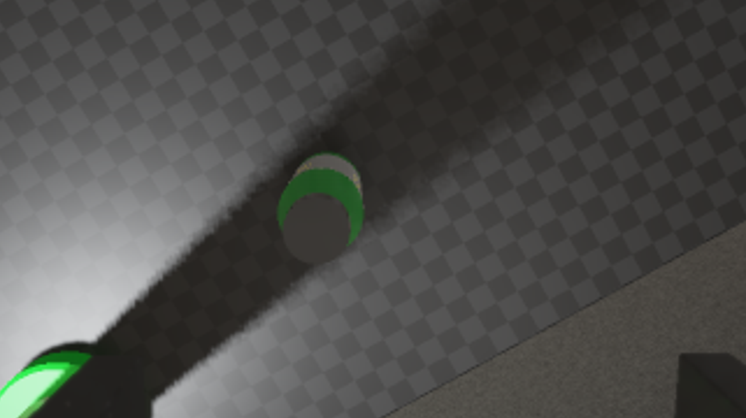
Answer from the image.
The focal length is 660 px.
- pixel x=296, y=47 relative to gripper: Left by 1.7 inches; up by 2.3 inches; forward by 12.4 inches
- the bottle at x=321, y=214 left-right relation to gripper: Left
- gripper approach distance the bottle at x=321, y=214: 7.3 inches
